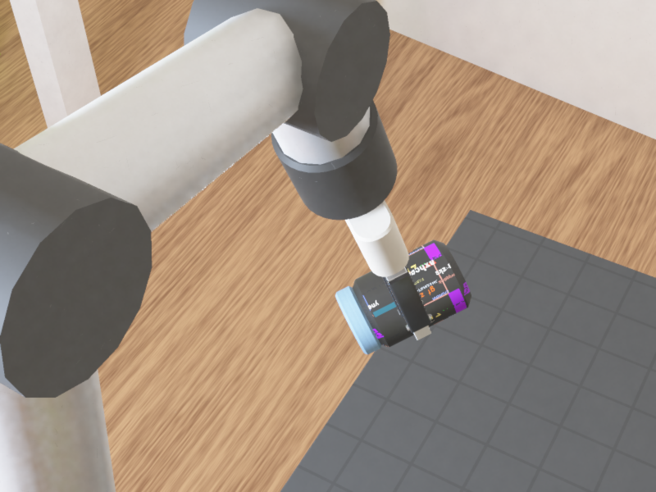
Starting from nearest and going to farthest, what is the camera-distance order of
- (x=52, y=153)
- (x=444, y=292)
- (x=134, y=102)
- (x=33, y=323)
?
(x=33, y=323) < (x=52, y=153) < (x=134, y=102) < (x=444, y=292)

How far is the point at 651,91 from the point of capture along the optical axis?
2682mm

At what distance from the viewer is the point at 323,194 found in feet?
2.041

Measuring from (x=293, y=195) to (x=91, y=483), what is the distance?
2229 millimetres

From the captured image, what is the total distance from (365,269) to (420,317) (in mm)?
1744

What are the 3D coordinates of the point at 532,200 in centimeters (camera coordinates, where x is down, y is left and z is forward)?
(-11.7, -52.5, 262.0)

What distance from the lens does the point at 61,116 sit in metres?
2.688

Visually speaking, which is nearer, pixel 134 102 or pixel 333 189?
pixel 134 102

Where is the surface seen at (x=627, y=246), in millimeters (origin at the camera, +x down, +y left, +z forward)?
(1, -735, 2501)

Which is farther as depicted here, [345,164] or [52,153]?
[345,164]

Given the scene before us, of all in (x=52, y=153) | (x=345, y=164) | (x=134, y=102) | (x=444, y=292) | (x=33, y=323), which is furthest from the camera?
(x=444, y=292)

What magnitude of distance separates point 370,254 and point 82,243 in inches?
12.91

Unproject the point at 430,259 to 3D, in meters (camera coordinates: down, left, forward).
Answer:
(0.011, -0.080, 0.793)

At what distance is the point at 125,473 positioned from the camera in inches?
82.90

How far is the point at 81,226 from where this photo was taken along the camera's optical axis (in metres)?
0.343

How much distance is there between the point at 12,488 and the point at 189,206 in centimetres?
224.2

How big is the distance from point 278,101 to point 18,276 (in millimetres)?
199

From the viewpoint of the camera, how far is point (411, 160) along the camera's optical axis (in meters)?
2.737

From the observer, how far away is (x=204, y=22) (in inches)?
20.91

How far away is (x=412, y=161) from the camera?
273.3 centimetres

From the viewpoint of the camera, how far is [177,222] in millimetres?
2601

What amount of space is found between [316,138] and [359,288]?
0.244 meters
